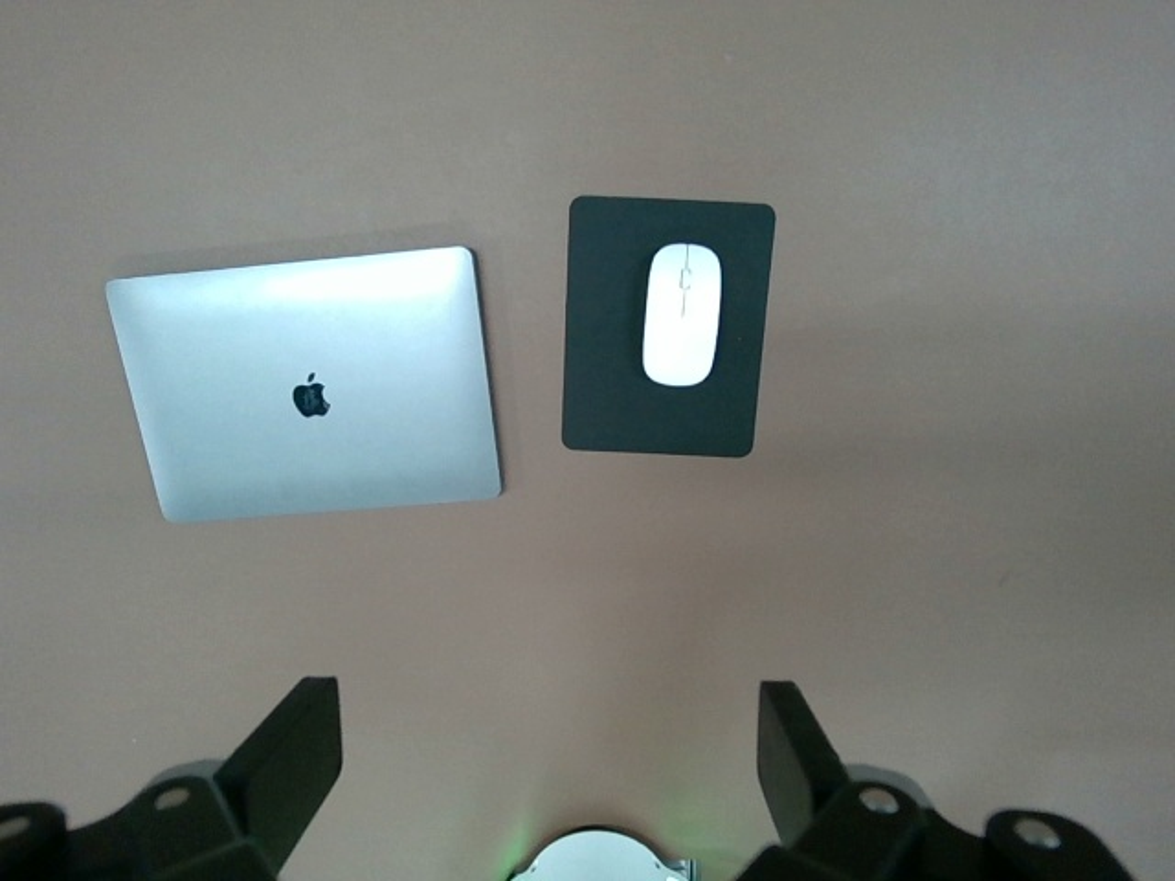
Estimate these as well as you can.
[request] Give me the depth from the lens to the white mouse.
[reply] 22.1 inches from the camera.
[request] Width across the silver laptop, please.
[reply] Maybe 8.4 inches.
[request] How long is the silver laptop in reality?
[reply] Probably 12.0 inches.
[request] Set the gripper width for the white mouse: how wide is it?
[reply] About 2.3 inches across.
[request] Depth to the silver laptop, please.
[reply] Somewhere near 23.5 inches.
